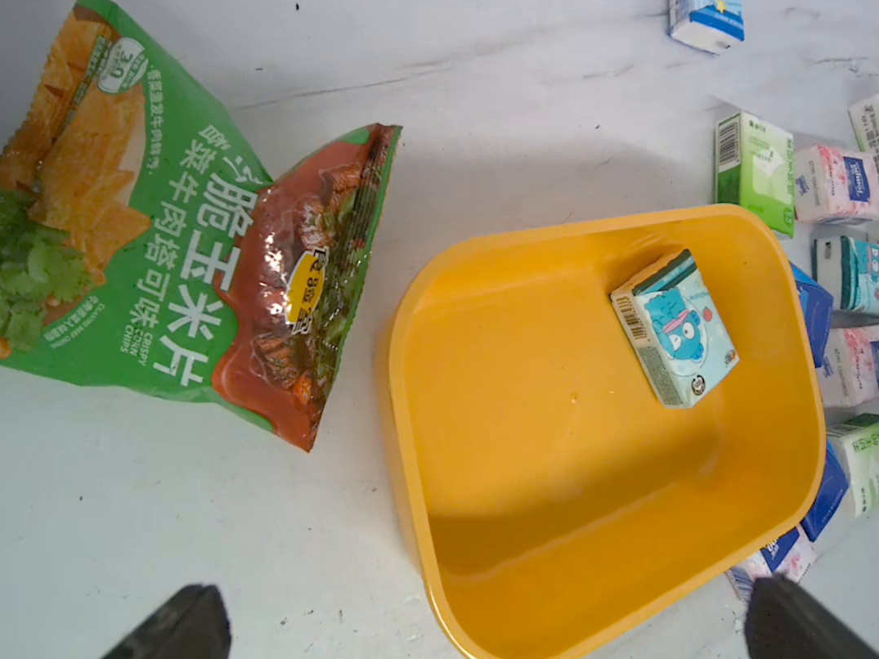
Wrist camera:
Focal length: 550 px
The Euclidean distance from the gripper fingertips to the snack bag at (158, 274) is 14.9 centimeters.
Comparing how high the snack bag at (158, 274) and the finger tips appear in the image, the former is higher.
